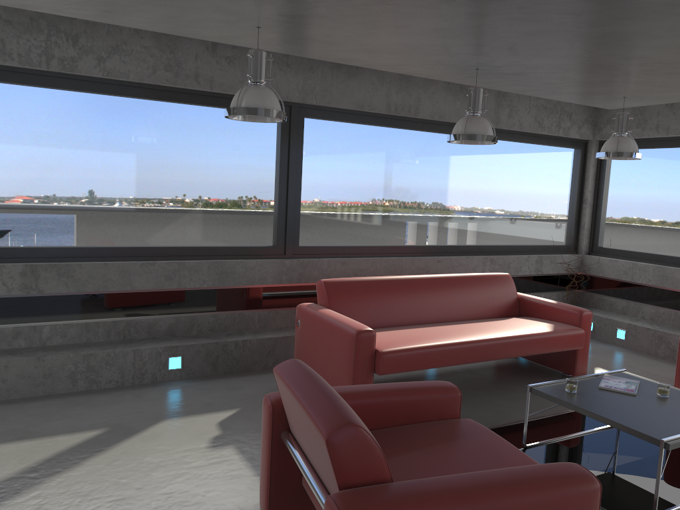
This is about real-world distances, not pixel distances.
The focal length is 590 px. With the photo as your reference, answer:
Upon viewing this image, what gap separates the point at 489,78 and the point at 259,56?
85.2 inches

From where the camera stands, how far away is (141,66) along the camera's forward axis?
4.82 m

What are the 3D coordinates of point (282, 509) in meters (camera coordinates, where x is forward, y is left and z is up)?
(2.82, 0.28, -1.22)

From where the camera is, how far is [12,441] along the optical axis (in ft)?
12.1

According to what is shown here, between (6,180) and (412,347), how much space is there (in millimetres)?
3391

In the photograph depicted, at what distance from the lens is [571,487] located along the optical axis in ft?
6.95

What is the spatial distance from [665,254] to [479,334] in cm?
348

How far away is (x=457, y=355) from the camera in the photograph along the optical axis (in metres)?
4.62

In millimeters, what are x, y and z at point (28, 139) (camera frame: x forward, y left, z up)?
(4619, 2445, 909)

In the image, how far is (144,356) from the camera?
4803mm

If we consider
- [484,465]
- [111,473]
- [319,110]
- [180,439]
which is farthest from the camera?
[319,110]

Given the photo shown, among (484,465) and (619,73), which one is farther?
(619,73)

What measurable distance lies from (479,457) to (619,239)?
5.82 m

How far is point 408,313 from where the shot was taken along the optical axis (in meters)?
5.36

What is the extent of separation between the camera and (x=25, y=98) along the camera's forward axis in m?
4.58

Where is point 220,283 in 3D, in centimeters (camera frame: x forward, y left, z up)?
(538, 109, -26)

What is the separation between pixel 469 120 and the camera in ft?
14.7

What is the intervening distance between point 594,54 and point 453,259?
123 inches

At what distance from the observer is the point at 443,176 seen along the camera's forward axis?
667cm

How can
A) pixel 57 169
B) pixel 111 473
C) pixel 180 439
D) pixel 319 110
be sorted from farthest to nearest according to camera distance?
pixel 319 110, pixel 57 169, pixel 180 439, pixel 111 473

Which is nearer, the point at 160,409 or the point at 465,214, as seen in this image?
the point at 160,409

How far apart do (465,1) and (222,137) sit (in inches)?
116

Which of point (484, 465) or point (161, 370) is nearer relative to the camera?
point (484, 465)
